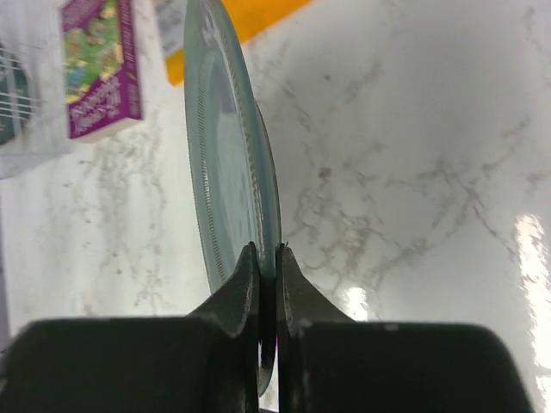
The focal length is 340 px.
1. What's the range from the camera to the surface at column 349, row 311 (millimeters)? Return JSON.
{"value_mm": 288}
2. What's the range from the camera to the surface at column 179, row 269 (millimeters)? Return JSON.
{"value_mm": 404}
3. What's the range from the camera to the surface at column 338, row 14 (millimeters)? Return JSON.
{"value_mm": 283}
